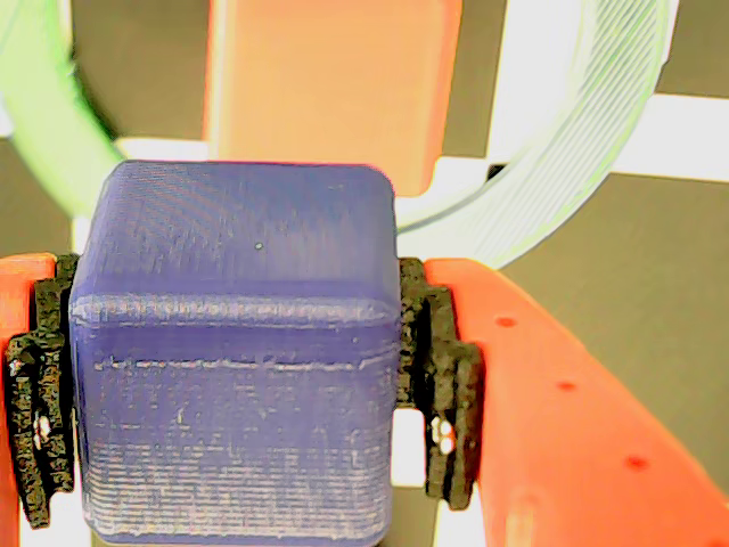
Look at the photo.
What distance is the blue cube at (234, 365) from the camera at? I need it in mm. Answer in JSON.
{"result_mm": 100}

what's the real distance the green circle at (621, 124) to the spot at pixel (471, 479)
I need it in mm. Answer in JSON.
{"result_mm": 150}

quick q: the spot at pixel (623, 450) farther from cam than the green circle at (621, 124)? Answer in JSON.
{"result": false}

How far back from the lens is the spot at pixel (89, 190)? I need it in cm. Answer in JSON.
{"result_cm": 24.0}

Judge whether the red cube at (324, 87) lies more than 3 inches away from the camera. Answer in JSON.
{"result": true}

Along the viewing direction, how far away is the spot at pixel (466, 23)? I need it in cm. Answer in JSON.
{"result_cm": 21.3}

